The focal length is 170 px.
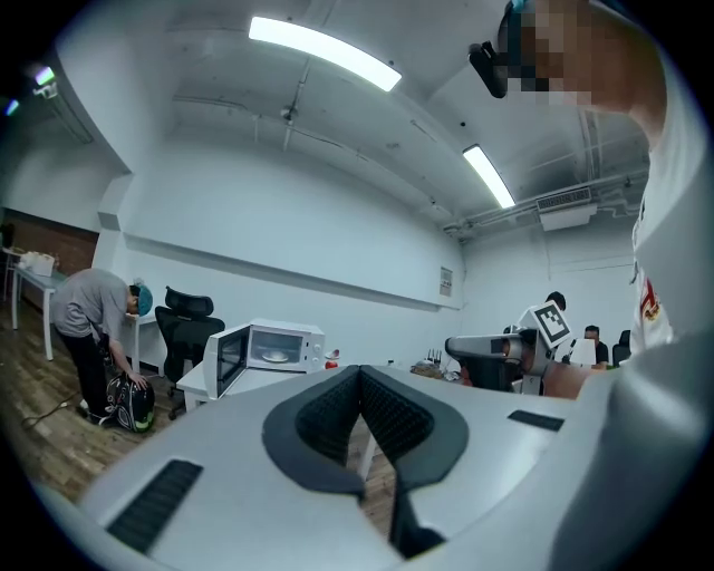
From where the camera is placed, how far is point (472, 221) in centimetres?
251.5

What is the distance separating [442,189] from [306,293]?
8.722ft

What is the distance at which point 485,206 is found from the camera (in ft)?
8.02

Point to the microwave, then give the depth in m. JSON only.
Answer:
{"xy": [273, 349], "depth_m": 0.891}

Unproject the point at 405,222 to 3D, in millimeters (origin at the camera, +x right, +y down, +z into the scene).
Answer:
(821, -1045, 2663)

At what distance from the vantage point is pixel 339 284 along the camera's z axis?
222.3 centimetres

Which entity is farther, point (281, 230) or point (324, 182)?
point (324, 182)

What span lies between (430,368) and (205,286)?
3.39 meters

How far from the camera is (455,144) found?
5.123 feet

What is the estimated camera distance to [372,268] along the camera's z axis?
2289mm

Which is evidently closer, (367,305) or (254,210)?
(254,210)

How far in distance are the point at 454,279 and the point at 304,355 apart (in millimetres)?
3358

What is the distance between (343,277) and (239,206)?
4.821ft

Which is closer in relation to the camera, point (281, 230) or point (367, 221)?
point (281, 230)

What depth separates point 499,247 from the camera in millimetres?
2765

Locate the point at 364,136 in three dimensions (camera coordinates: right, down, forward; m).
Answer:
(0.098, -1.881, 1.722)

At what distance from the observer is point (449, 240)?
3.25m

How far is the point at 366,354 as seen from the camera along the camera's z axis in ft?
7.65
